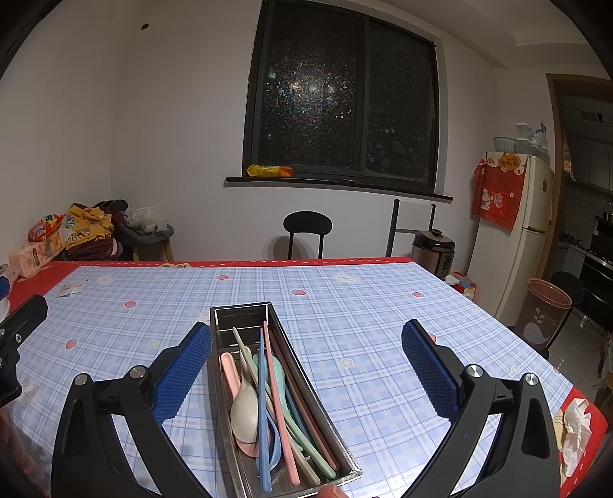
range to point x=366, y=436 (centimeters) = 18.8
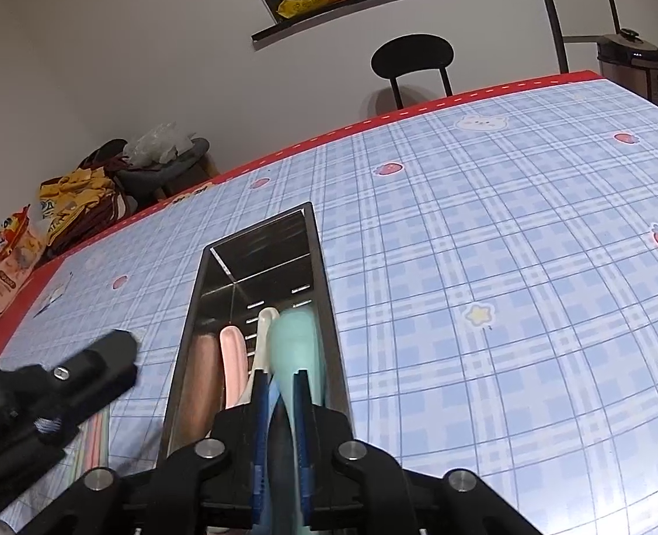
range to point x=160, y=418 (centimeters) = 21.4
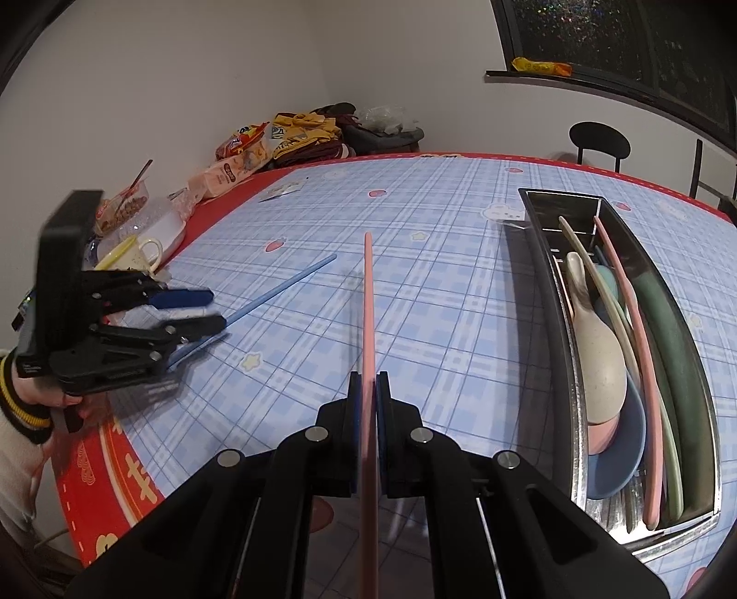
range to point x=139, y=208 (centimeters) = 36.8
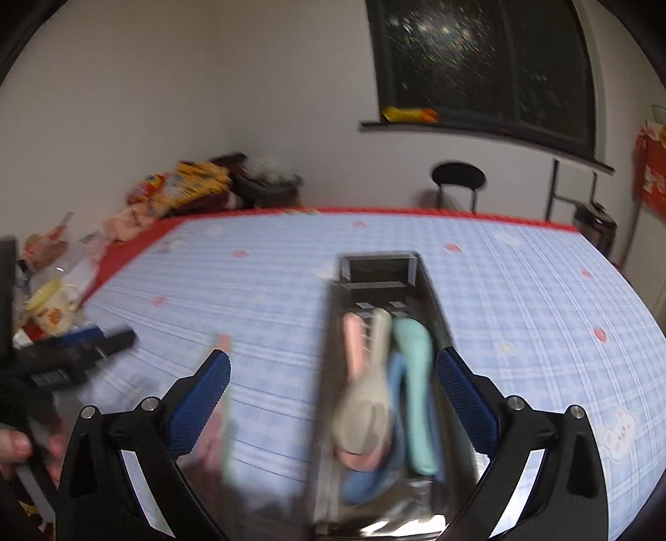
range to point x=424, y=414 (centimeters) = 16.2
